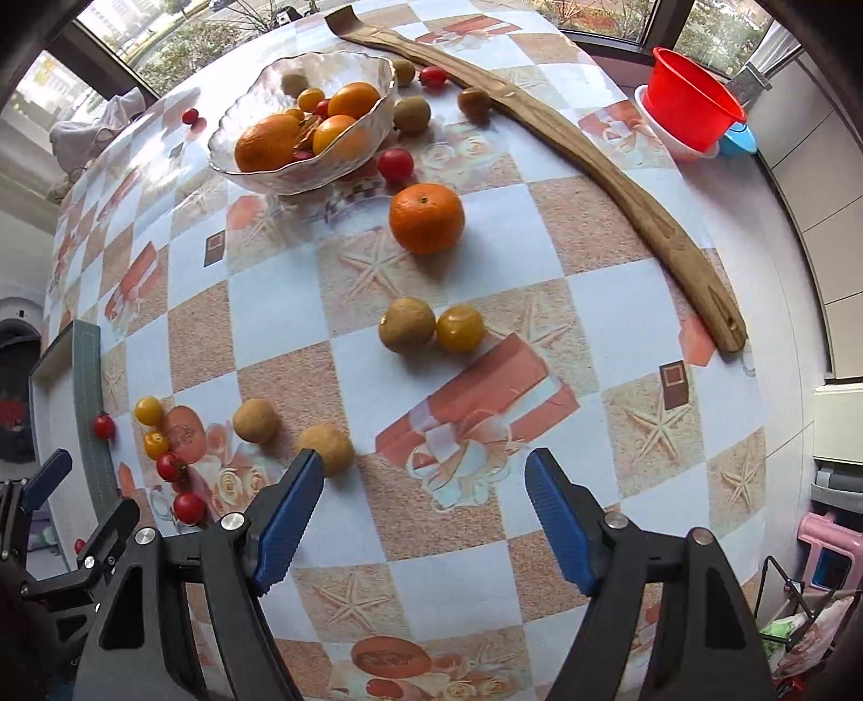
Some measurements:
The camera sees the red cherry tomato at (394, 164) at a depth of 16.4 cm.
For the round tan fruit at (405, 327), the width is 2.7 cm.
The estimated distance from the red cherry tomato at (394, 164) to the round tan fruit at (405, 327) is 10.0 cm.
